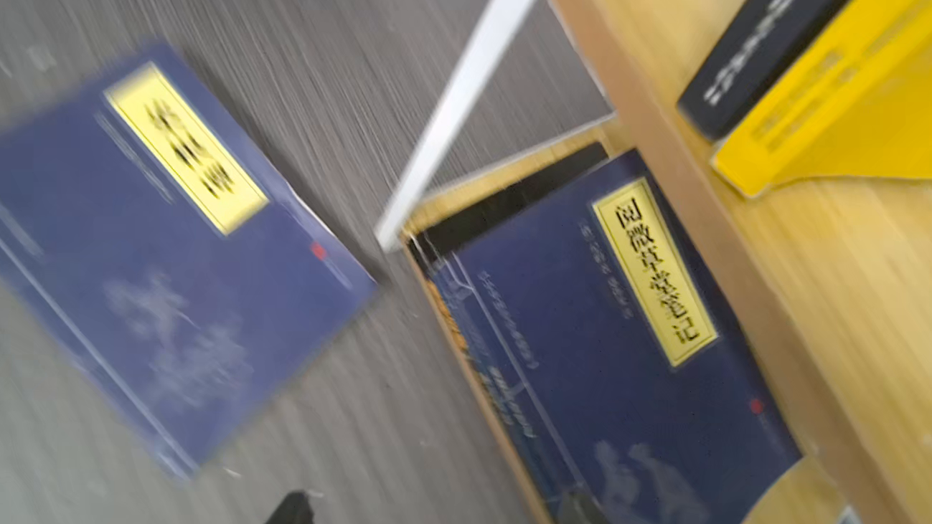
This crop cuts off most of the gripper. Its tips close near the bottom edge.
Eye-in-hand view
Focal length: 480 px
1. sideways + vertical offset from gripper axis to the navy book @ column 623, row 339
Move the gripper 3.8 in to the right and 2.6 in down.
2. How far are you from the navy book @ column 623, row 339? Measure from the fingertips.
Looks like 7.1 in.
